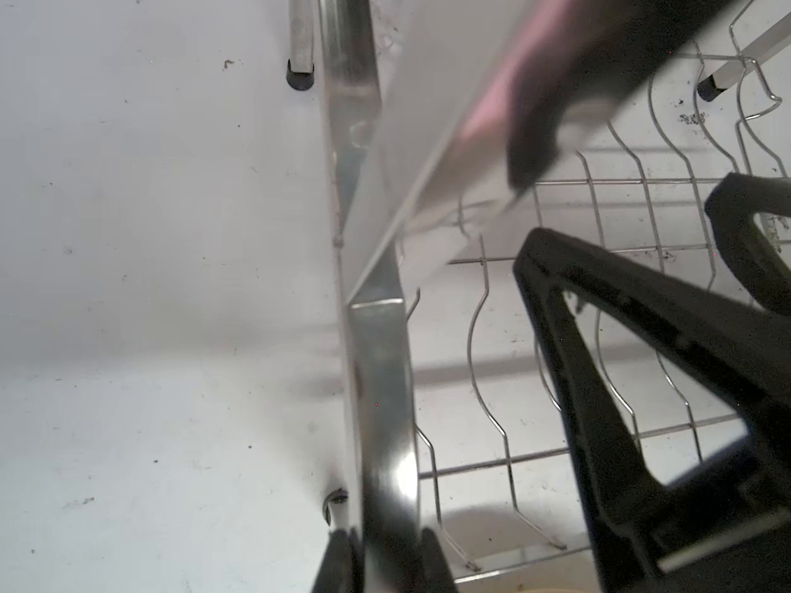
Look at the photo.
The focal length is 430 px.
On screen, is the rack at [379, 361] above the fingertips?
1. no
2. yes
2. yes

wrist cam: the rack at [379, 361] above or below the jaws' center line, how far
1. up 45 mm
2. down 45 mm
1. up 45 mm

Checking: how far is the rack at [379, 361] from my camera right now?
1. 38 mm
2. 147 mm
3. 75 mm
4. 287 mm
3. 75 mm

